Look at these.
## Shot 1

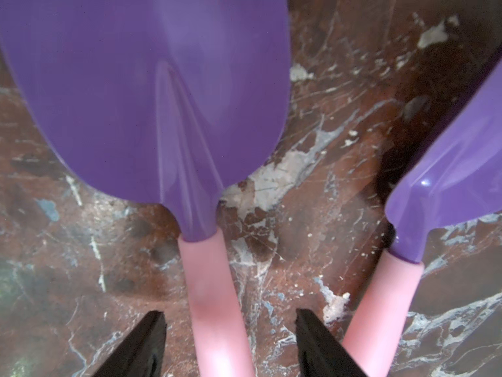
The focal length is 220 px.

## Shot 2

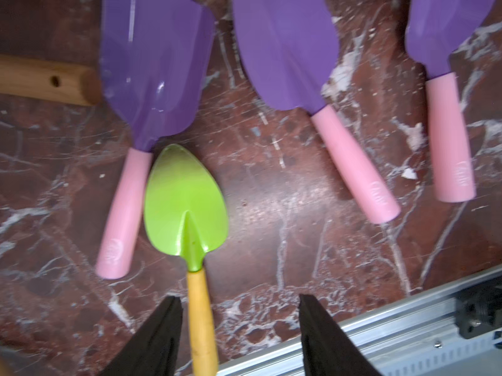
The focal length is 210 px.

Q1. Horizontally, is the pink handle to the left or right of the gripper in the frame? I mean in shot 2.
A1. right

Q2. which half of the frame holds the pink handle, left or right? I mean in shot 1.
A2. right

